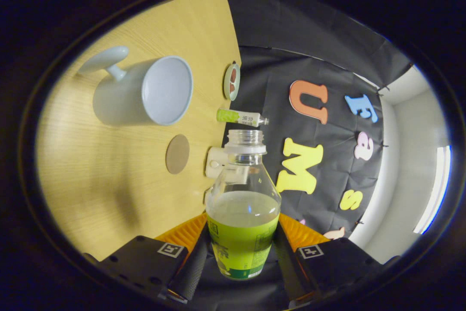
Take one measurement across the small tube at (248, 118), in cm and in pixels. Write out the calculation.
Actual span ≈ 20.6 cm
Edges: (216, 114), (268, 121)
Apparent span = √((268 - 216)² + (121 - 114)²) = 52 px
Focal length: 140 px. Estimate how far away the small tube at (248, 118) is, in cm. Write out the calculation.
Distance from the camera = focal length · actual span / apparent span = 140 · 20.6 / 52 = 55.5 cm
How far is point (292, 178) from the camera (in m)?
0.800
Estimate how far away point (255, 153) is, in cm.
10.7
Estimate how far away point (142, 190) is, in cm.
21.1
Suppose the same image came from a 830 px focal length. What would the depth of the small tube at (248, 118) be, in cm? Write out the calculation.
Distance from the camera = focal length · actual span / apparent span = 830 · 20.6 / 52 = 328.8 cm
